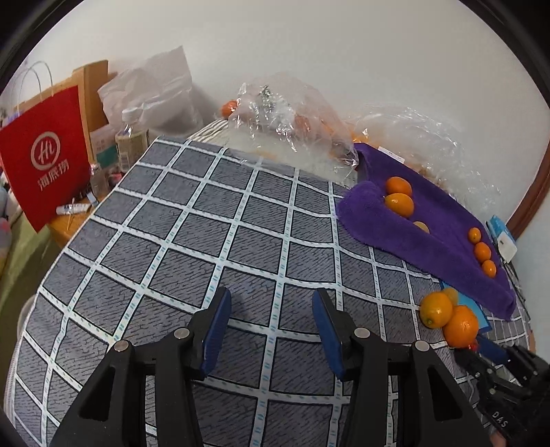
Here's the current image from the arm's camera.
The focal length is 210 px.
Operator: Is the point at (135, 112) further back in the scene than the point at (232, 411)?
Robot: Yes
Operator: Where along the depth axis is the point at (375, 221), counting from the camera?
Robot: 17.4 cm
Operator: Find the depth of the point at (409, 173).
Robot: 30.0 cm
